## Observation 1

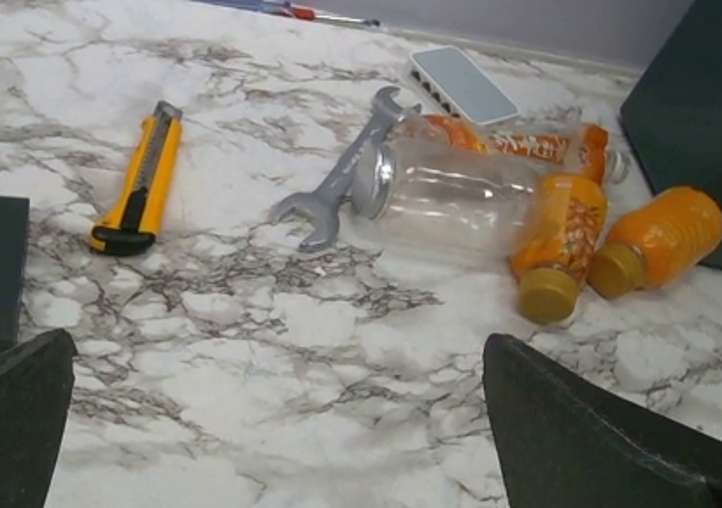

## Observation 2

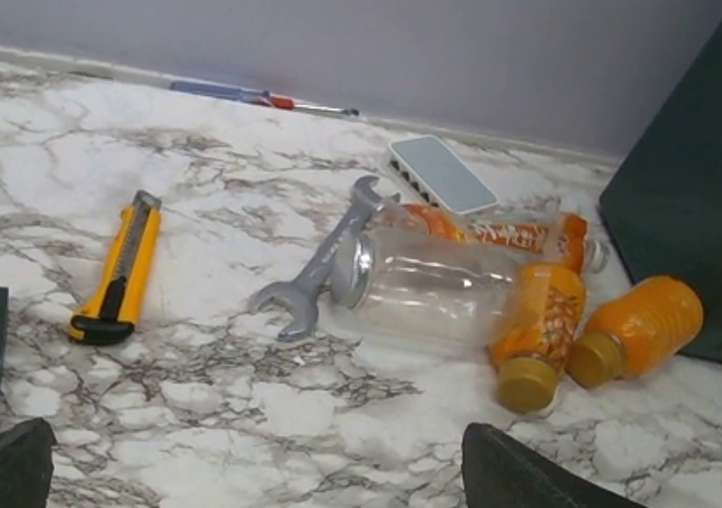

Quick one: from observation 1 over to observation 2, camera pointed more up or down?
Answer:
up
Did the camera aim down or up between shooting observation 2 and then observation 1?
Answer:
down
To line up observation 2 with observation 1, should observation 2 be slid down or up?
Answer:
up
